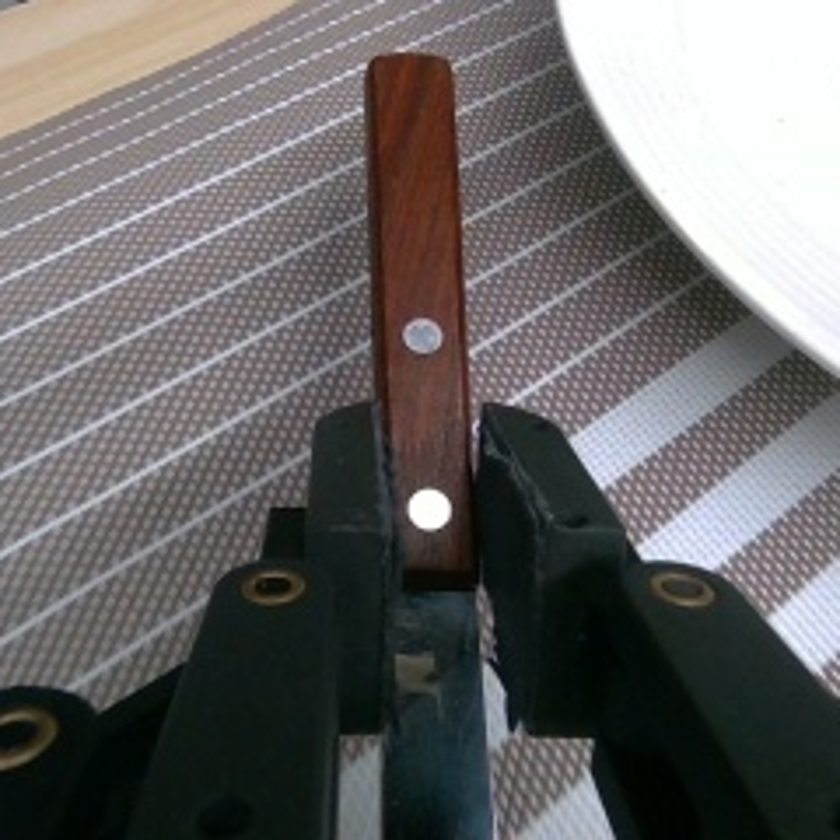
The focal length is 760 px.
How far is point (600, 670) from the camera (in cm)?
7.6
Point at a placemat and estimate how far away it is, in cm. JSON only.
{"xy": [92, 281], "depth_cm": 15.1}
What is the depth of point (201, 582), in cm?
12.9
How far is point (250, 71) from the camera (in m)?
0.185
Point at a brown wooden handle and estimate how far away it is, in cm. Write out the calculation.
Position in the image: (407, 89)
Opposite edges: (376, 323), (463, 319)
Size in pixels = sqrt((463 - 376)**2 + (323 - 319)**2) = 87 px
True size ~ 1.2 cm
Depth = focal length * true size / size in pixels = 760 * 1.2 / 87 = 10.5 cm
